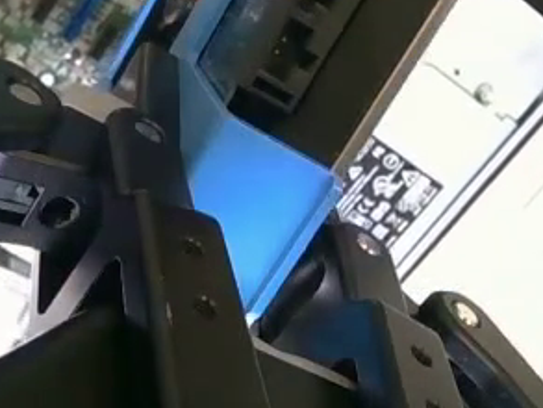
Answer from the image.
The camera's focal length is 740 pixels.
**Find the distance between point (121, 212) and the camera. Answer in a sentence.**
From the viewpoint of this photo, point (121, 212) is 9.4 cm away.

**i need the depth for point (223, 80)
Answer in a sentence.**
Point (223, 80) lies at roughly 13.3 cm from the camera.

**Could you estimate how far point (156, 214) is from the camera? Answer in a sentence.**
In camera coordinates, point (156, 214) has a depth of 9.2 cm.

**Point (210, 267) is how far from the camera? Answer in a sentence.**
In this image, the depth of point (210, 267) is roughly 8.9 cm.

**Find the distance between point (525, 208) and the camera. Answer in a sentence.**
From where the picture was taken, point (525, 208) is about 57.4 cm away.

